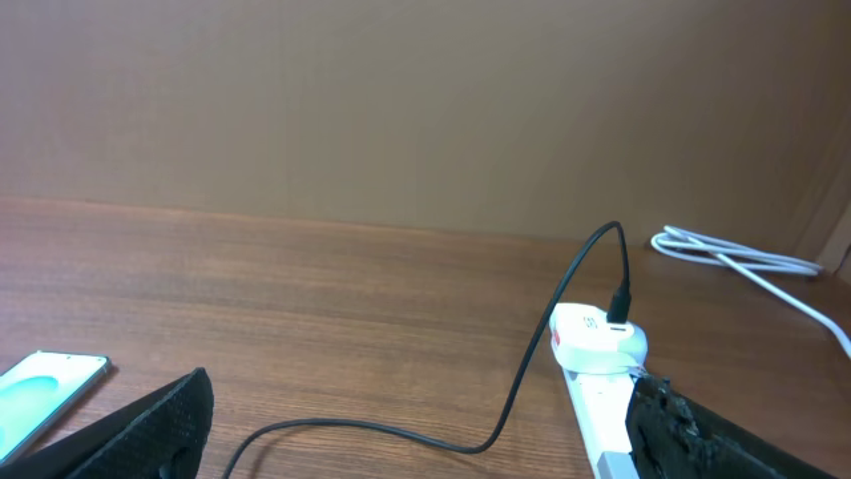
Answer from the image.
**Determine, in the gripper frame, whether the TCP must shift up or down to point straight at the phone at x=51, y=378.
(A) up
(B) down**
(B) down

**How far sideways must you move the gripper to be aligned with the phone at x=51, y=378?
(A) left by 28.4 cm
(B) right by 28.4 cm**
(A) left by 28.4 cm

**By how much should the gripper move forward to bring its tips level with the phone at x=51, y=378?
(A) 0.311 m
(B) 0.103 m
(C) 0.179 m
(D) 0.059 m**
(C) 0.179 m

